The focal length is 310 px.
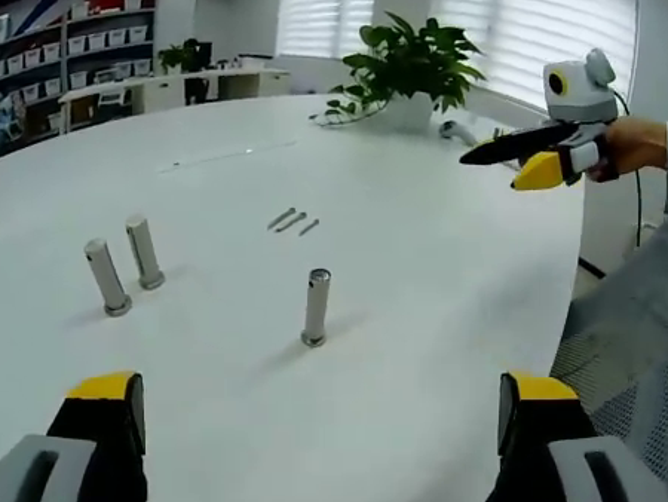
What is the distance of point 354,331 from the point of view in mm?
244

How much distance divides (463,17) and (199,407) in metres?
2.882

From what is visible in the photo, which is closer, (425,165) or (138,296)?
(138,296)

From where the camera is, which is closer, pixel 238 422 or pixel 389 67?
pixel 238 422

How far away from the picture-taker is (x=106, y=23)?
2776 mm

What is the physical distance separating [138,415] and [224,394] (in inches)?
4.36

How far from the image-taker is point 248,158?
1.755 feet

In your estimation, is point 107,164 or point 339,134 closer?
point 107,164

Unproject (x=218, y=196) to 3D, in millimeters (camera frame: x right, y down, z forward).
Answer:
(-155, -73, 402)

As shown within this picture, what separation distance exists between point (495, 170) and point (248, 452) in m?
0.770

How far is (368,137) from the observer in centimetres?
74.3

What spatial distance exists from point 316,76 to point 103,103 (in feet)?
9.920

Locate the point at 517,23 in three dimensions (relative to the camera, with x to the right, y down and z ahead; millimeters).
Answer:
(1422, -1692, 1612)

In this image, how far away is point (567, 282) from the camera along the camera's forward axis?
33.4cm

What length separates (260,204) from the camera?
0.398 m

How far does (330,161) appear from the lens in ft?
1.835

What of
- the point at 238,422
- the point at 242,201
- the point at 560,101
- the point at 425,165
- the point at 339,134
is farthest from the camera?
the point at 339,134

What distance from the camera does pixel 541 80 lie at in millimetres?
1694

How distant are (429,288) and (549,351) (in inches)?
5.53

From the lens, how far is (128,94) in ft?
10.722

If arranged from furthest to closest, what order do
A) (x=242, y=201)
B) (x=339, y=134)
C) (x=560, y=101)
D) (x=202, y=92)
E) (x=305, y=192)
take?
(x=202, y=92)
(x=339, y=134)
(x=305, y=192)
(x=242, y=201)
(x=560, y=101)

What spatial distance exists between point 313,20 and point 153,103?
2.166m

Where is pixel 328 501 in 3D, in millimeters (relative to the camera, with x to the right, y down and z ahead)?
(-1, 139, 134)
